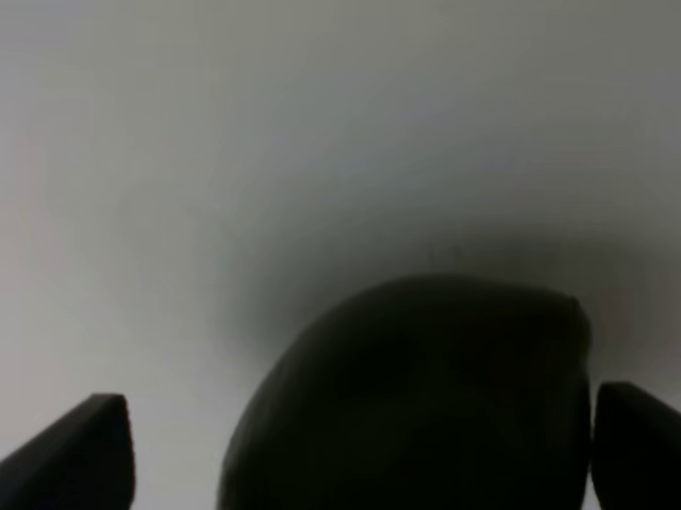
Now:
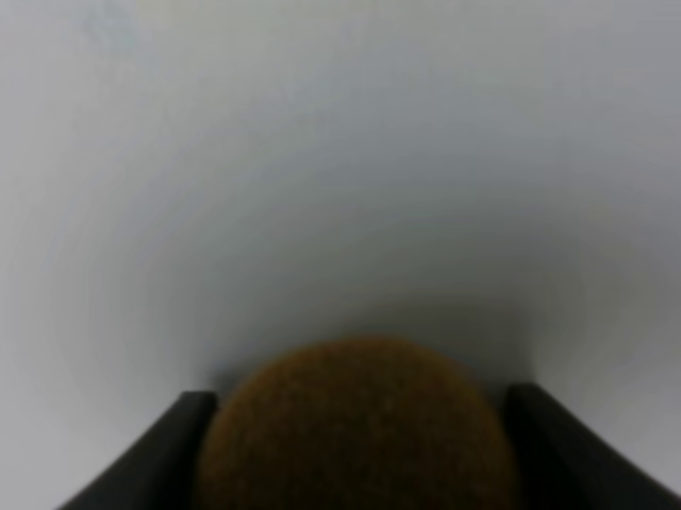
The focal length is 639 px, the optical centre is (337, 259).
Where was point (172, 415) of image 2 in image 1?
on the gripper
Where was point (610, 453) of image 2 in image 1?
on the gripper
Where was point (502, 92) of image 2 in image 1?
out of view
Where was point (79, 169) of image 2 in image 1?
out of view
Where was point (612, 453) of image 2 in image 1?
on the gripper
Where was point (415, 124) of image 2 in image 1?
out of view
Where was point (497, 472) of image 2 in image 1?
on the gripper
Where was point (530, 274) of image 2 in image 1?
out of view
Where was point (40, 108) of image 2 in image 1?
out of view
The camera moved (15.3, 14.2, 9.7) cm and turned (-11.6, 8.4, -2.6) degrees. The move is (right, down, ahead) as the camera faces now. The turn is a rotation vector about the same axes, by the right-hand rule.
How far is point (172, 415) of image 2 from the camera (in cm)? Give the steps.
Same point in image 1: it moves with the camera, so can't triangulate
Depth by eye ~ 10.5 cm
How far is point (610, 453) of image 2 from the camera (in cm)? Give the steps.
Same point in image 1: it moves with the camera, so can't triangulate
Depth by eye ~ 9.1 cm
